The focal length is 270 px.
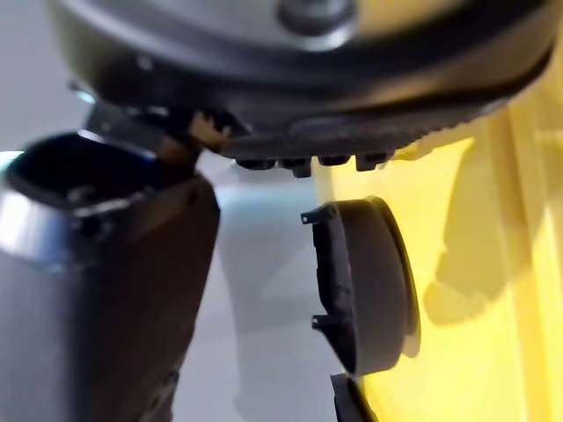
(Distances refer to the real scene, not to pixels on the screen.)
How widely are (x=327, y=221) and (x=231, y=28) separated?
0.243 metres

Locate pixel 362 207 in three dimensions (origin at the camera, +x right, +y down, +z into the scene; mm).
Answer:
(58, -8, 206)

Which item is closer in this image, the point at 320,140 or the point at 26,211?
the point at 26,211

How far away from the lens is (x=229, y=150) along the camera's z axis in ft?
0.242

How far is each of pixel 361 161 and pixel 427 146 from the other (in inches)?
2.50

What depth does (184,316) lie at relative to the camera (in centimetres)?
6.4

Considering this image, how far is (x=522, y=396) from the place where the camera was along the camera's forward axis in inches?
4.29

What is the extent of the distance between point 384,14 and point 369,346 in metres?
0.190

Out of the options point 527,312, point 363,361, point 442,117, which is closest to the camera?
point 442,117

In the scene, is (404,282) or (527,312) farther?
(404,282)

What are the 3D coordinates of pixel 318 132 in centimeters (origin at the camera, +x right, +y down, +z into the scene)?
(0.7, -2.0, 6.2)

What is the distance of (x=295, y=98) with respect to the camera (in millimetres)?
51

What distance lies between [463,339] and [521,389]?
35mm

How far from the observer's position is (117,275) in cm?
4.4

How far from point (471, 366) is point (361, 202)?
12.3 cm

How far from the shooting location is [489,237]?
0.116 metres

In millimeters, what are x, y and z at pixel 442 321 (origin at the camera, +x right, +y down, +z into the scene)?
(92, 62, 159)

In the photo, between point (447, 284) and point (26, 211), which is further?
point (447, 284)

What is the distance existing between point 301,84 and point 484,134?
0.328 ft

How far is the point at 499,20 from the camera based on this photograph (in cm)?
4.4

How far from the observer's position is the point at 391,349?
18.9cm

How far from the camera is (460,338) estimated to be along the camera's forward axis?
14.7 cm

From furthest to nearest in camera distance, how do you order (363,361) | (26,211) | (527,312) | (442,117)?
(363,361) > (527,312) > (442,117) > (26,211)
